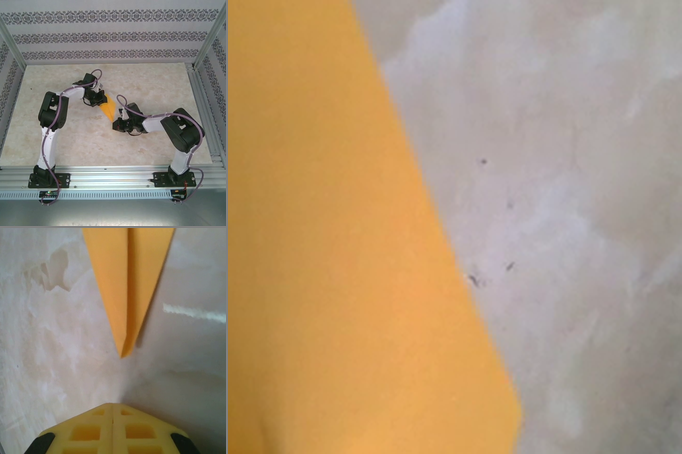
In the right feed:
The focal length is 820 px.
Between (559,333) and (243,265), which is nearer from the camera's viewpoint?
(243,265)

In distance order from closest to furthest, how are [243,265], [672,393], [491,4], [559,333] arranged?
[243,265], [491,4], [559,333], [672,393]

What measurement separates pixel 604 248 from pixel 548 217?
0.021 meters

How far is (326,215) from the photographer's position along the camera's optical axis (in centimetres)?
8.0

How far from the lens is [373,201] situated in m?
0.085

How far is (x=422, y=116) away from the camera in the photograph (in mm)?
93

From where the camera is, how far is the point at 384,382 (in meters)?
0.097

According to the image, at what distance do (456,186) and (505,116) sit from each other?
0.038 feet

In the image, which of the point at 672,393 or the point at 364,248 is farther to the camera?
the point at 672,393

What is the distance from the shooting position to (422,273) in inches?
3.84

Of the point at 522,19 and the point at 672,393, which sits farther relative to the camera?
the point at 672,393

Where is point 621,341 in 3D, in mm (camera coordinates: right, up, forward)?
(29, -21, 156)

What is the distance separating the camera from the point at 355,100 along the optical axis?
79 mm

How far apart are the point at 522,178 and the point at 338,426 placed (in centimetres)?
4.2

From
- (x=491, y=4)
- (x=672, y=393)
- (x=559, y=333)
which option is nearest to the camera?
(x=491, y=4)

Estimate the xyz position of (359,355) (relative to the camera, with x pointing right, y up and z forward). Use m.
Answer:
(-0.011, -0.014, 0.091)

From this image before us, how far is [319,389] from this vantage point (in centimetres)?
8.7

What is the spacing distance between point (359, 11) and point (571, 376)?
0.085m

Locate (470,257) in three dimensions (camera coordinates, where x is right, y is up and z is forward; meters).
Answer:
(0.002, -0.004, 0.109)

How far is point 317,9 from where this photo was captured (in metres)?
0.072

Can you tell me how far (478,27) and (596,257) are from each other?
0.054m

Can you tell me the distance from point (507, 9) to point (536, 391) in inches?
2.52

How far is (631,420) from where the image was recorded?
0.567 ft
